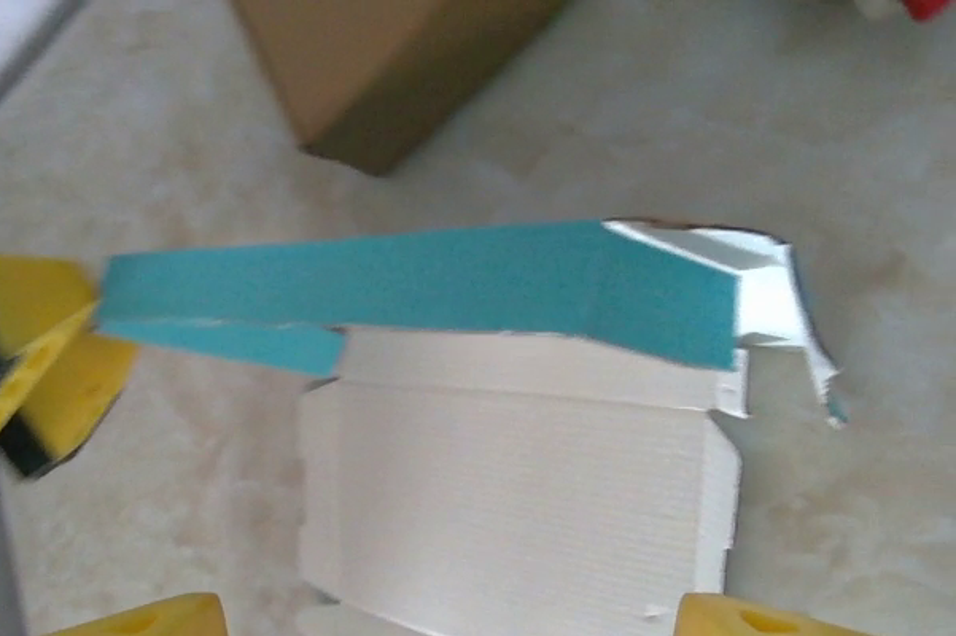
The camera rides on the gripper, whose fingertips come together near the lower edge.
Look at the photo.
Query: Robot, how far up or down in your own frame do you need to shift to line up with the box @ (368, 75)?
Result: up 7.7 cm
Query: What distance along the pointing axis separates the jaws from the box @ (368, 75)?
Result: 21.5 cm
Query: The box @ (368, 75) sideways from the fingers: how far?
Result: left 3.2 cm
